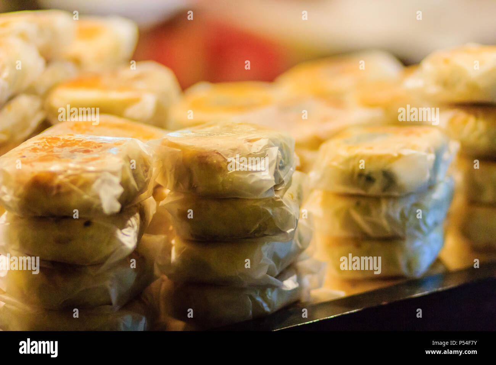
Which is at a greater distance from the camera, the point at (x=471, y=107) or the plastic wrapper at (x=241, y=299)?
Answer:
It would be the point at (x=471, y=107).
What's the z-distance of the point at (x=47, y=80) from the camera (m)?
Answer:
The point at (x=47, y=80) sits about 0.478 meters away.
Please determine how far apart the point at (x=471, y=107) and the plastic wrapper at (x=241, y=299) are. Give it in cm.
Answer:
About 21.6 centimeters.
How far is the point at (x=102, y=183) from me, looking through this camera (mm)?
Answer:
I'd say 333 millimeters.
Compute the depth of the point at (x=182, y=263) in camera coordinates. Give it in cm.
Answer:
Looks like 37.8 centimeters.
